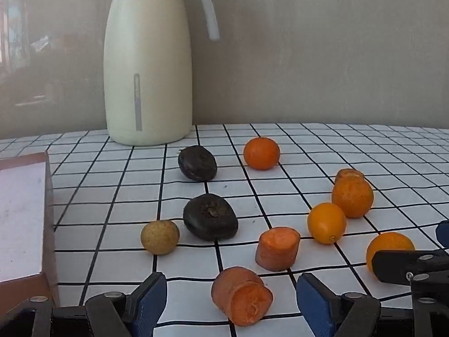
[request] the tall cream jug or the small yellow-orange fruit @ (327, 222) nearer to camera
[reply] the small yellow-orange fruit
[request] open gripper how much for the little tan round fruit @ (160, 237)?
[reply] approximately 2.8 centimeters
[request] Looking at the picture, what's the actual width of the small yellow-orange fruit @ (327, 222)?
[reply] approximately 3.2 centimeters
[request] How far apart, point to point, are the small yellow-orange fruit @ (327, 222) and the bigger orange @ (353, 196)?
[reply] approximately 5.0 centimeters
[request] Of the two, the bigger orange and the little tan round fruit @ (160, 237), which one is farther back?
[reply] the bigger orange
